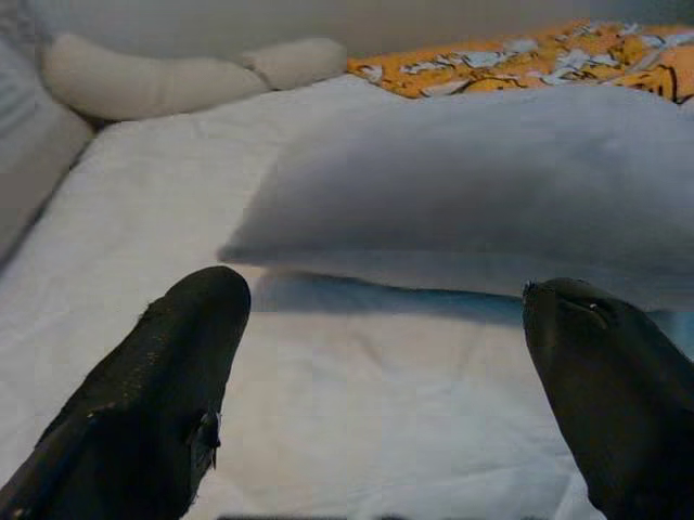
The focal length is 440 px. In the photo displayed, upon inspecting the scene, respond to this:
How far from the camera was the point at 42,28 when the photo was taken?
0.935 metres

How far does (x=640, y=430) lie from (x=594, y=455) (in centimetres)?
1.3

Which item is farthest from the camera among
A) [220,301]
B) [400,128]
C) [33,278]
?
[33,278]

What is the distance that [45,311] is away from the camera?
0.454m

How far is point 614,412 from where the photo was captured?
0.232 feet

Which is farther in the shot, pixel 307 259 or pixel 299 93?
pixel 299 93

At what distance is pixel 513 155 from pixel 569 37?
40.00 inches

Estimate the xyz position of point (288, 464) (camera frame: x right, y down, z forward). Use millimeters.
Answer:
(-41, 131, 289)

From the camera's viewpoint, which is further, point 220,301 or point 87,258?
point 87,258

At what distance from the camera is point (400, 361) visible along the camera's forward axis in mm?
335

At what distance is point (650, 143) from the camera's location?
10.96 inches

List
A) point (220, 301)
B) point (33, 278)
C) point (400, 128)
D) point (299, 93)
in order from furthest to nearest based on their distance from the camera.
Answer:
point (299, 93) > point (33, 278) > point (400, 128) > point (220, 301)

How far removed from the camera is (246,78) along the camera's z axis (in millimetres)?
1105

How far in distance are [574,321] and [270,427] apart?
10.43 inches

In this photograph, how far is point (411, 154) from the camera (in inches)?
12.96

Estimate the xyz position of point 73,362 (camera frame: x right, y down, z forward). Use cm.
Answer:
(-24.2, 8.7, 38.6)

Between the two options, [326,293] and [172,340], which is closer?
[172,340]

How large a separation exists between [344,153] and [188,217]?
316 millimetres

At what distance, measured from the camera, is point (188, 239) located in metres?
0.538

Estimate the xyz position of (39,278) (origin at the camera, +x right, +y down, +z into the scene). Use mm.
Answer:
(-357, 19, 508)

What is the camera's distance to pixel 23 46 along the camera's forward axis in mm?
811

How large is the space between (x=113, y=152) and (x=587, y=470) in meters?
0.955

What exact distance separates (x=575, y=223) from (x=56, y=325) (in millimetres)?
463
